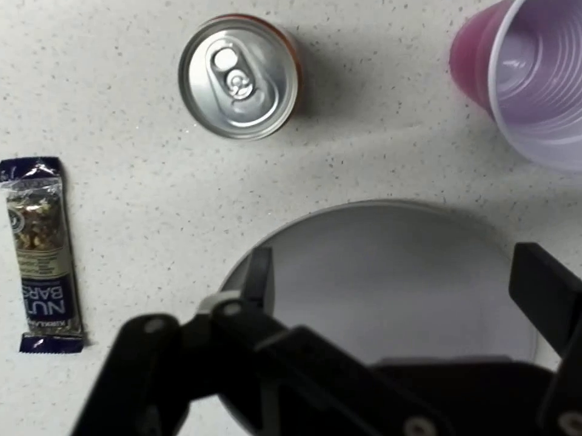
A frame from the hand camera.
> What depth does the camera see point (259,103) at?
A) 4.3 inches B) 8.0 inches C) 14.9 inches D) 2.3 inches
B
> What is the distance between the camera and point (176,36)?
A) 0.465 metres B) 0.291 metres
B
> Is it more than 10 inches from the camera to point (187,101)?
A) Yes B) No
B
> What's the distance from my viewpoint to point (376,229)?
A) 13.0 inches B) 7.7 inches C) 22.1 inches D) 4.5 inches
A
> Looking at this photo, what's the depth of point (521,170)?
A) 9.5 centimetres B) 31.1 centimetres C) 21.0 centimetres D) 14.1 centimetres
B
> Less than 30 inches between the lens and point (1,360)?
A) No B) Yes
B
